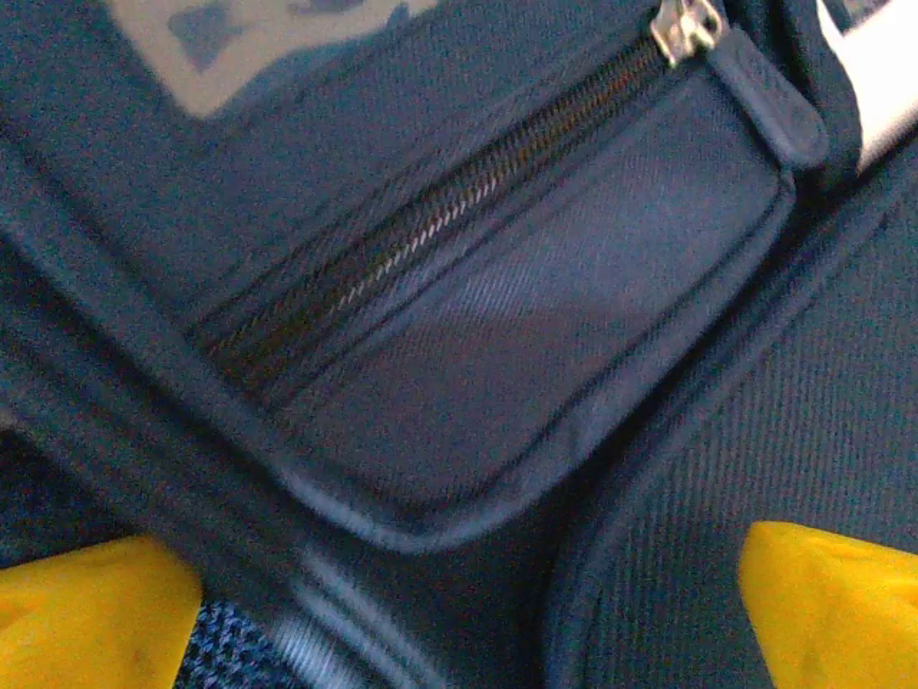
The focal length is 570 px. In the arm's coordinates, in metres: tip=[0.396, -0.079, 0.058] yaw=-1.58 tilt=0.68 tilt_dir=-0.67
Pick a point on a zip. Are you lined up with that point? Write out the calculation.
Zip: at (278, 336)
Going straight down, the gripper lands at: (459, 548)
Error right in the picture ~ -0.030 m
Error up in the picture ~ 0.036 m
Picture right, in the arm's axes = (cos(yaw), sin(yaw)) = (cos(-1.58), sin(-1.58)) = (-0.009, -1.000)
Picture up, in the arm's axes = (-sin(yaw), cos(yaw)) = (1.000, -0.009)
Move = error right * picture right + error up * picture up = -0.030 * (-0.009, -1.000) + 0.036 * (1.000, -0.009) = (0.036, 0.030) m
Target = tip + move = (0.396, -0.079) + (0.036, 0.030) = (0.432, -0.049) m
Length of the move = sqrt(0.036**2 + 0.030**2) = 0.047 m
Lined up (within 0.02 m)? 0.047 >= 0.02, so no
